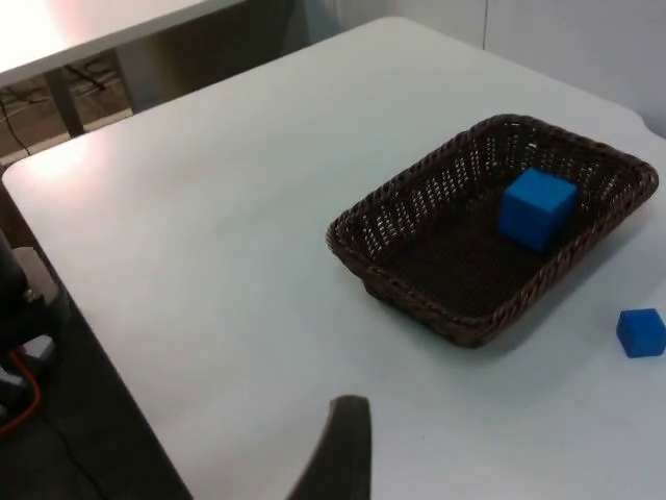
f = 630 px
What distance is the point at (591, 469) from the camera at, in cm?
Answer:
47.1cm.
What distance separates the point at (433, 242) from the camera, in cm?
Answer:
65.8cm.
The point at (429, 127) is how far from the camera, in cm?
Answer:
83.7cm.
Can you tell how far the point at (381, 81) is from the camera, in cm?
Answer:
94.2cm.
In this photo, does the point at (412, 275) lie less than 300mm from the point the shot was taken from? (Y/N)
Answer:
N.
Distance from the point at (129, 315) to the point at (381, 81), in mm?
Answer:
526mm.
